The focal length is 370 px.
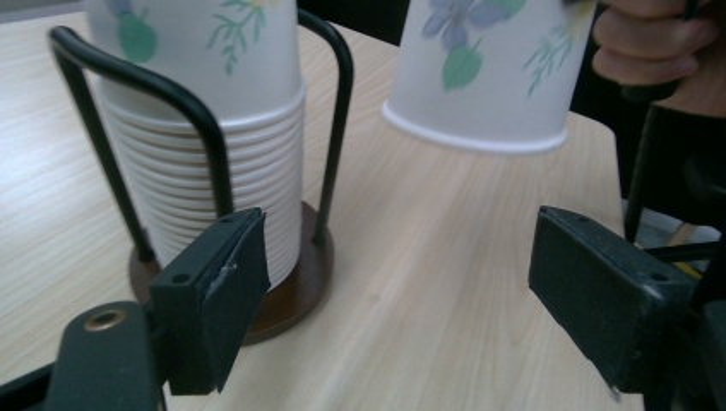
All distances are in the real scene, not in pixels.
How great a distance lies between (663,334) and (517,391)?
14.8cm

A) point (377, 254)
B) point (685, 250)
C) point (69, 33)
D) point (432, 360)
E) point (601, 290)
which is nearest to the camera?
point (601, 290)

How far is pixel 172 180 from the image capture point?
128mm

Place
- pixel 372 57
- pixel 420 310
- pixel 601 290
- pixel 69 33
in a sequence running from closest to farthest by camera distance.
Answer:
pixel 601 290
pixel 69 33
pixel 420 310
pixel 372 57

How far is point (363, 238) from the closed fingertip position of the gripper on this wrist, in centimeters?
13.3

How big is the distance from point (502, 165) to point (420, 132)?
24.7cm

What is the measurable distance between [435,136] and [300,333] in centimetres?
12.3

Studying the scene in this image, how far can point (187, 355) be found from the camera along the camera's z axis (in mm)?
65

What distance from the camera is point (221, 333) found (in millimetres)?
71

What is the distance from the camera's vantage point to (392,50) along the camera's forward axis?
1.675 feet

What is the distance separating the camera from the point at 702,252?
3.591 feet

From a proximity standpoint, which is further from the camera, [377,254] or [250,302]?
[377,254]

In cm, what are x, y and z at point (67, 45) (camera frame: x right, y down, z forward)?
(-8.2, -4.4, 10.2)

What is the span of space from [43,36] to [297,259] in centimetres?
36.9

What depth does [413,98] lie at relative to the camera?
12.6 cm

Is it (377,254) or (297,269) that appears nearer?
(297,269)

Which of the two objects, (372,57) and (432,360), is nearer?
(432,360)

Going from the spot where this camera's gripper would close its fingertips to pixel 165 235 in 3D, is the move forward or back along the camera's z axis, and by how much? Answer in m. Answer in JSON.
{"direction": "forward", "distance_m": 0.039}

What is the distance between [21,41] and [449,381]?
462 mm

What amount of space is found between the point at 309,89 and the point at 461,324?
0.28m

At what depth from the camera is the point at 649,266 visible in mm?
67

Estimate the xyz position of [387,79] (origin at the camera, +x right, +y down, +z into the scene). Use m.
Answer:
(0.029, -0.149, 0.439)

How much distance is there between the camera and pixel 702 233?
4.499ft

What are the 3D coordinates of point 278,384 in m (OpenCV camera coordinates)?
(-0.039, 0.082, 0.170)

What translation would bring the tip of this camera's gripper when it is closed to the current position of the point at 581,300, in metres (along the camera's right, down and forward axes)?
(0.036, 0.012, -0.036)

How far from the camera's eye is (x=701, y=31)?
168 mm

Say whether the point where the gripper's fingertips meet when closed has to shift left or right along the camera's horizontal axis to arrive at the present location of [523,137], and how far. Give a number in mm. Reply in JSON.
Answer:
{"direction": "right", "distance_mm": 43}
